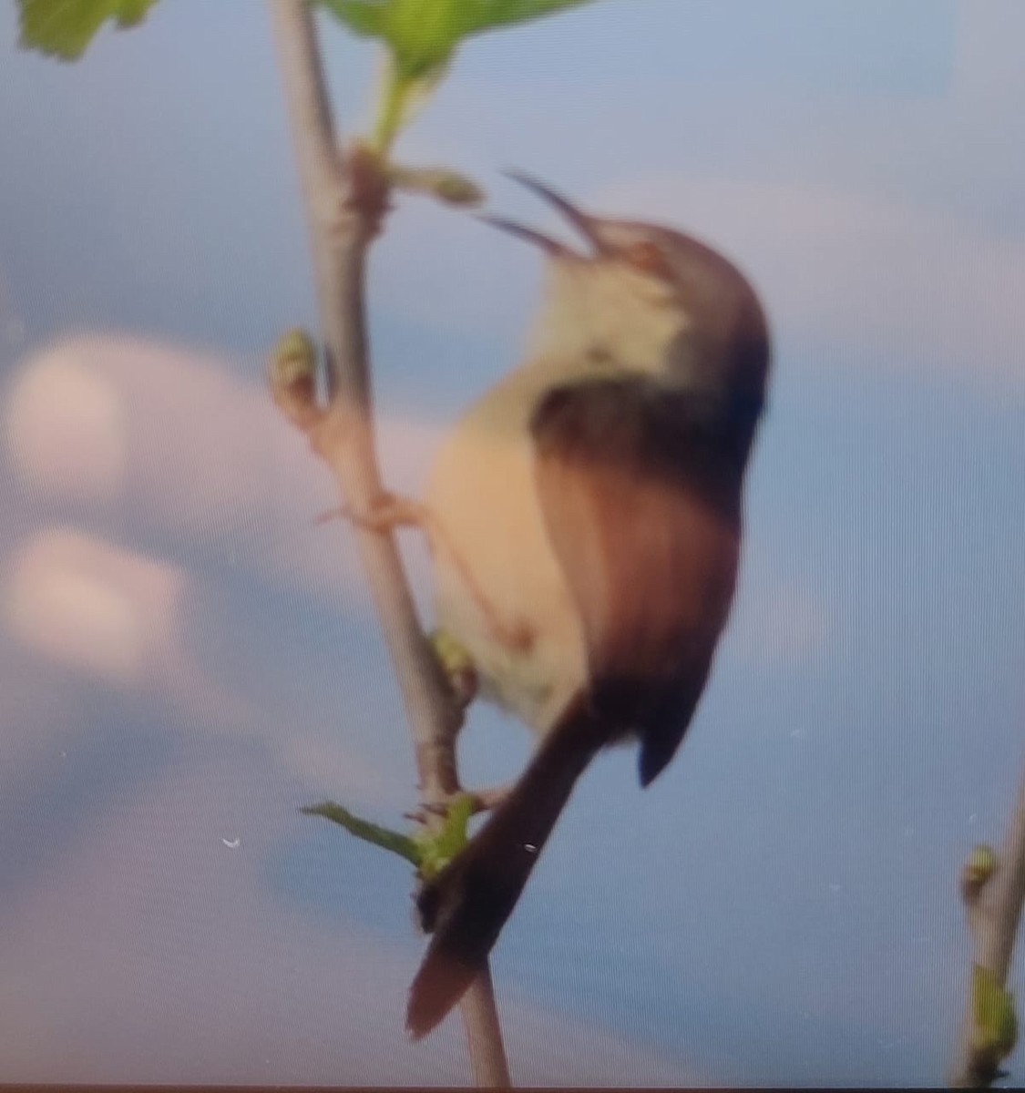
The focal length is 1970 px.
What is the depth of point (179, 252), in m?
0.242
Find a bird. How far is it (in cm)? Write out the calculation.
Position in the image: (590, 541)
Endpoints: (426, 1033), (662, 226)
Apparent size = √((662 - 426)² + (1033 - 226)²) = 841 px
Actual size ≈ 10.2 cm
Depth = focal length × actual size / apparent size = 1970 × 10.2 / 841 = 23.9 cm
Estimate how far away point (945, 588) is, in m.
0.239
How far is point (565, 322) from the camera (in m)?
0.240
